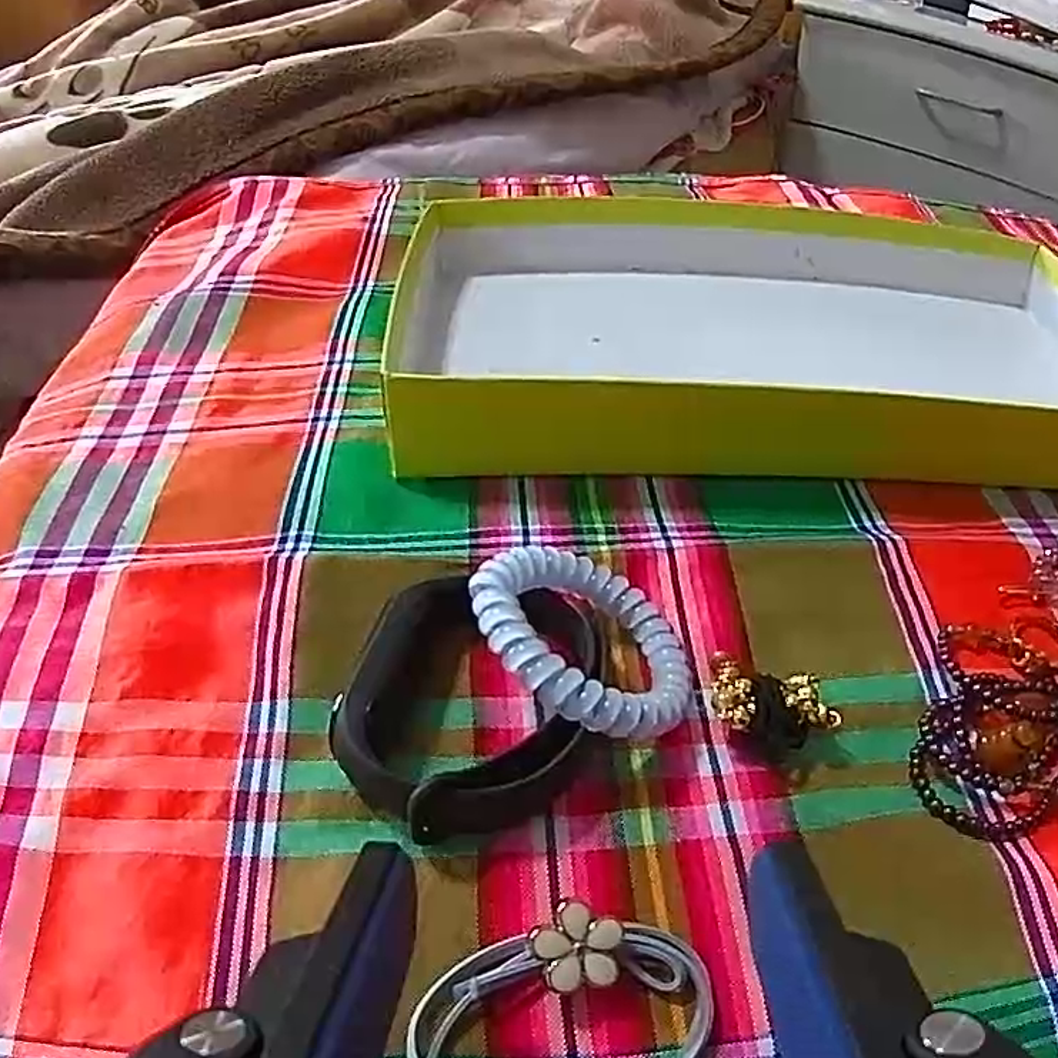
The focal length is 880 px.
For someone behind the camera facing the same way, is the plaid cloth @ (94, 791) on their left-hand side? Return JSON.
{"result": "yes"}
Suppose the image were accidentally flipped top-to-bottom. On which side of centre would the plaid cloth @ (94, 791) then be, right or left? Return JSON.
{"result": "left"}
